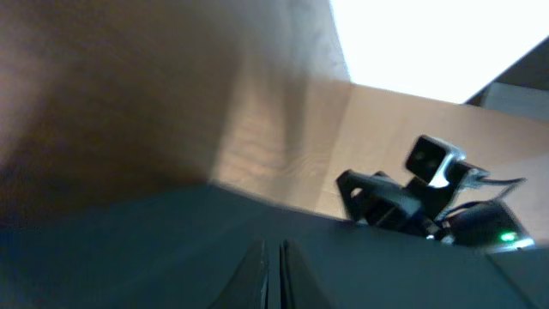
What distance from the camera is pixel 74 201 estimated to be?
0.574 ft

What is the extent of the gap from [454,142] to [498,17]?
0.53 metres

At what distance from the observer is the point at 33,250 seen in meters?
0.13

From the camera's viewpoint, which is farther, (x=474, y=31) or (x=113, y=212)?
(x=474, y=31)

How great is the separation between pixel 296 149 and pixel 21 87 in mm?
491

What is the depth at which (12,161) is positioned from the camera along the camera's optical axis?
139 mm

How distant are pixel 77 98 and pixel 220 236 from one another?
12.1 centimetres

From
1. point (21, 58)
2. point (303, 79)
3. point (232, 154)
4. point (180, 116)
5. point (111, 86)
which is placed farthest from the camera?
point (303, 79)

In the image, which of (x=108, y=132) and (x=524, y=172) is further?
(x=524, y=172)

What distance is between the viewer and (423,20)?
0.51 meters

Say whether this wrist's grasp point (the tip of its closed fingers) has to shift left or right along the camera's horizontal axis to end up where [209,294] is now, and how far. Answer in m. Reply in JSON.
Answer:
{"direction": "left", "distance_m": 0.030}

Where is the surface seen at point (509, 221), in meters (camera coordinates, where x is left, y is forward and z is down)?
(-0.227, 0.268, 0.065)

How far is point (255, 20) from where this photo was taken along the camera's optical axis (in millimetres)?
302

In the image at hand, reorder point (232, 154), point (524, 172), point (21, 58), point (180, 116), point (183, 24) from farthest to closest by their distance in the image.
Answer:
point (524, 172) > point (232, 154) > point (180, 116) > point (183, 24) > point (21, 58)

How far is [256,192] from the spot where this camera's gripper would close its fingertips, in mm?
367

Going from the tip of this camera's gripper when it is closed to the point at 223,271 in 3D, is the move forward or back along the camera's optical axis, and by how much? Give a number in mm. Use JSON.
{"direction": "forward", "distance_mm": 53}

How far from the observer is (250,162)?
40.4cm

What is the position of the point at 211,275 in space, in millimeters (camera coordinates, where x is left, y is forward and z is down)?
(34, 144, 62)

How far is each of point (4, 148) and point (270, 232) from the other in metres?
0.16

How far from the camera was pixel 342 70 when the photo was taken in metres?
0.77

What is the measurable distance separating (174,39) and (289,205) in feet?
1.74

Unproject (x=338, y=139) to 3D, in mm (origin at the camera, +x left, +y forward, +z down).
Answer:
(-223, 1017, -59)

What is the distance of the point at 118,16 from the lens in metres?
0.17

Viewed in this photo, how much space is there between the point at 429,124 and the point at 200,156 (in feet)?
2.87

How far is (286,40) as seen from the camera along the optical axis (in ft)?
1.28

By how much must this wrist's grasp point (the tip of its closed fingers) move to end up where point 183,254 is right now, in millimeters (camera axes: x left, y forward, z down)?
(52, 62, 22)

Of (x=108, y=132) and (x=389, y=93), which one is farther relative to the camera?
(x=389, y=93)
